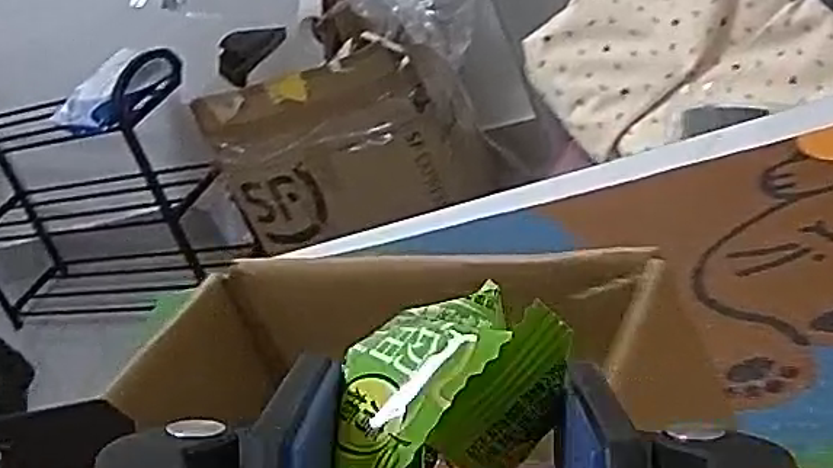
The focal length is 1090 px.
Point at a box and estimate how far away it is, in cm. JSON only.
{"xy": [353, 143], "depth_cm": 183.9}
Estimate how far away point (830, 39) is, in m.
0.98
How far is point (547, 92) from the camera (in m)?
1.02
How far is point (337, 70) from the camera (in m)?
1.79
